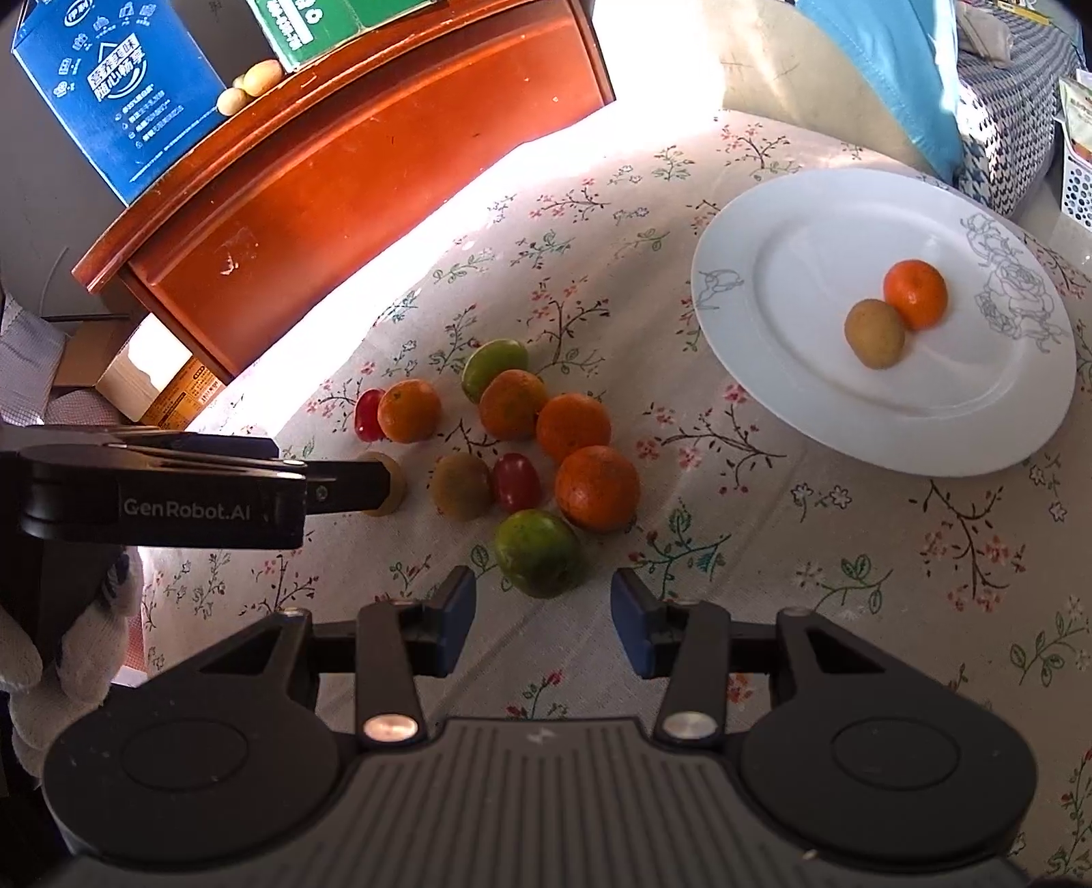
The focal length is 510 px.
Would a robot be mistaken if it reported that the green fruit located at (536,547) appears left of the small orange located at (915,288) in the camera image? no
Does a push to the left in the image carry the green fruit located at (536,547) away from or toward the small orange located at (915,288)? away from
